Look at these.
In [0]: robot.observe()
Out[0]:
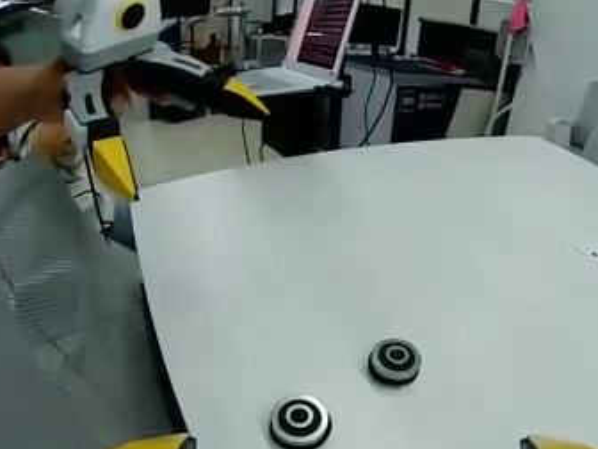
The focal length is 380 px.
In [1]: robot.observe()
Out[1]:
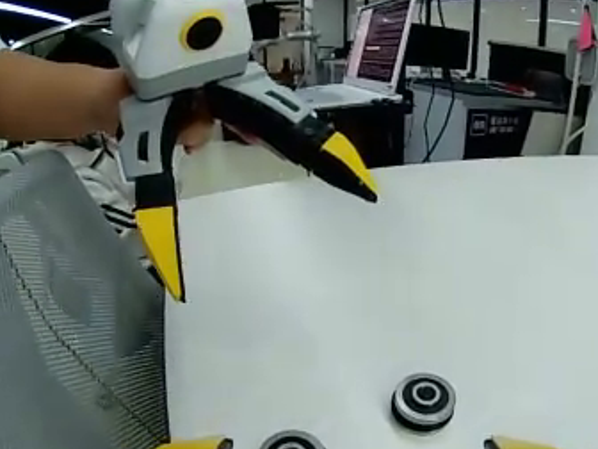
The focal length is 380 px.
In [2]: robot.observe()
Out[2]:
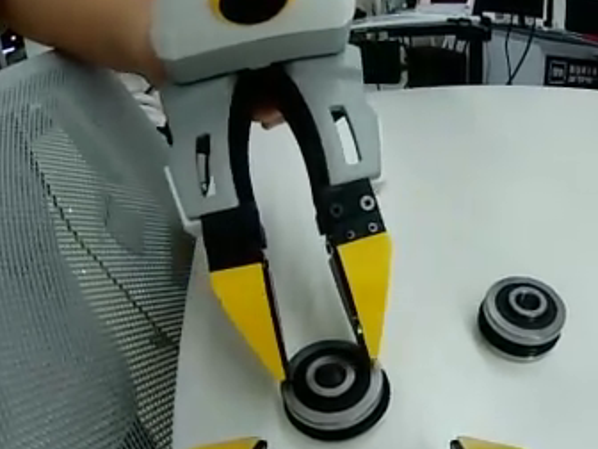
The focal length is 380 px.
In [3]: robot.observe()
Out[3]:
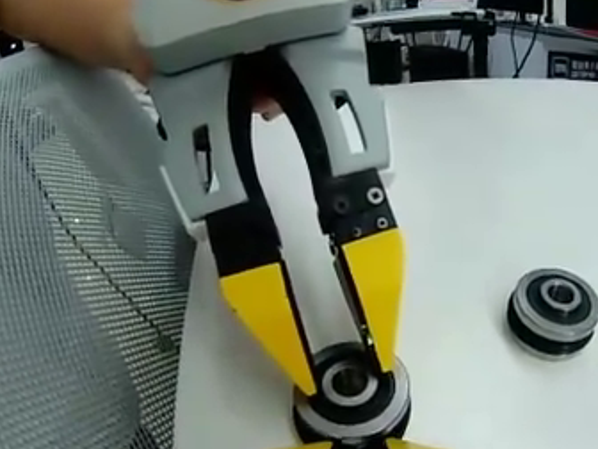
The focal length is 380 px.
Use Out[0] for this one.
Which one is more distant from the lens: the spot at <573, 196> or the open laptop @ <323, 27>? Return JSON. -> {"answer": "open laptop @ <323, 27>"}
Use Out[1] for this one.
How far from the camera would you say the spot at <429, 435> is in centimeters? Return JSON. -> {"answer_cm": 20.9}
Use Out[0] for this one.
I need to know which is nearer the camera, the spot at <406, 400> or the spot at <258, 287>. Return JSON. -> {"answer": "spot at <406, 400>"}
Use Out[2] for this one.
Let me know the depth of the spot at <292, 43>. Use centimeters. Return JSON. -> {"answer_cm": 13.5}
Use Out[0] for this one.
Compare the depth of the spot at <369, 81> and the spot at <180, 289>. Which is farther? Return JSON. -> {"answer": "spot at <369, 81>"}
